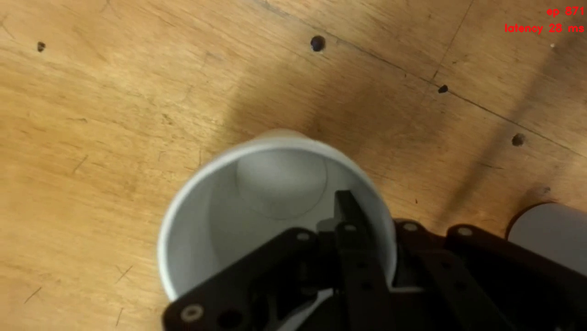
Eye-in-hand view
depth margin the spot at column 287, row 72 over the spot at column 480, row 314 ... 139 millimeters
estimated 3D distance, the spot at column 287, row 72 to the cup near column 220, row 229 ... 106 millimeters
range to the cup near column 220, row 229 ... 194 millimeters
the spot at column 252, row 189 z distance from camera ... 223 millimeters
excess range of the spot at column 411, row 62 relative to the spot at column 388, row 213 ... 83 millimeters
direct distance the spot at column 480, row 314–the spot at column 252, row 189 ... 164 millimeters
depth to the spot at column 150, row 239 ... 243 millimeters
